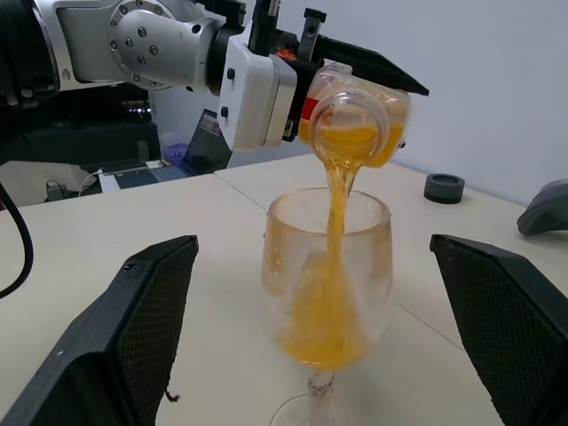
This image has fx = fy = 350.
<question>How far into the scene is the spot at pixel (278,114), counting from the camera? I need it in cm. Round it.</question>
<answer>Around 17 cm</answer>
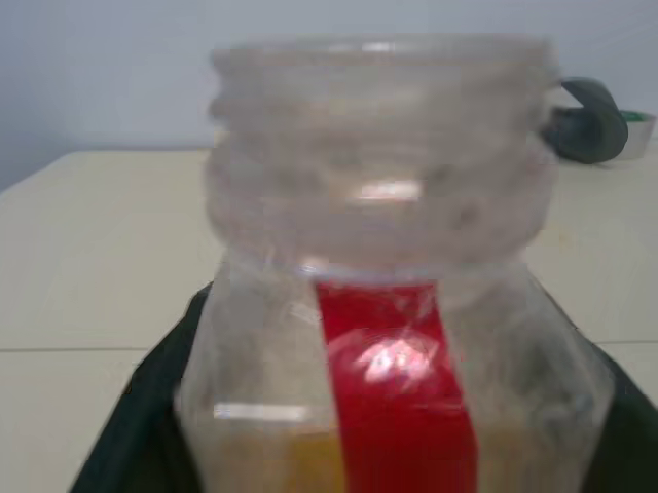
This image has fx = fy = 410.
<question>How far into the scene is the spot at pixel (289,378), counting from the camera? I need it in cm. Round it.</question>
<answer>Around 8 cm</answer>
